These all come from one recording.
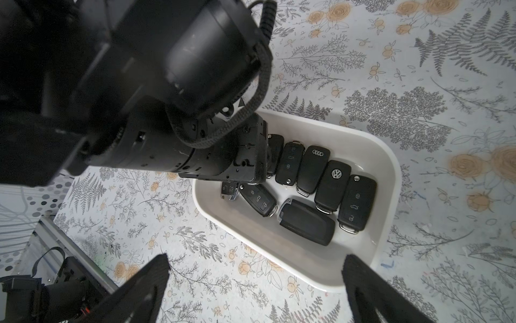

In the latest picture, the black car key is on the right.
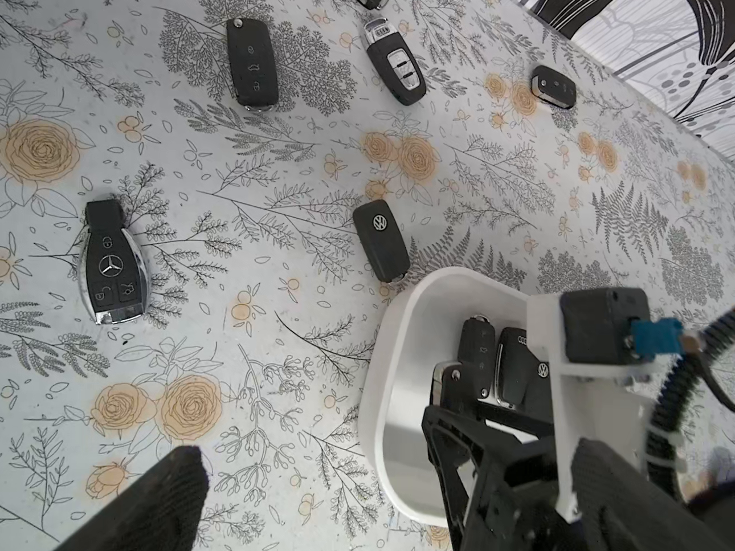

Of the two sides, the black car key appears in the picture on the left.
